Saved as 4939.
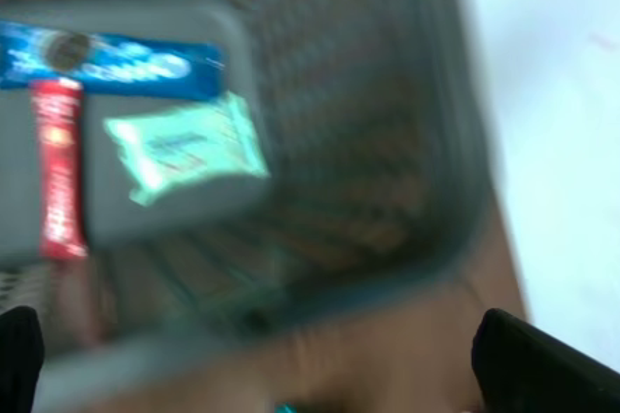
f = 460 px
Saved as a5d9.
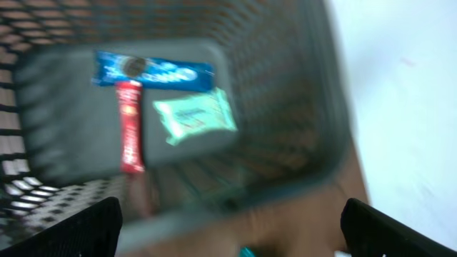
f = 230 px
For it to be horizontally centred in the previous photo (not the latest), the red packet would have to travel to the right.
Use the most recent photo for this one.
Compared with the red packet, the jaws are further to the right in the image.
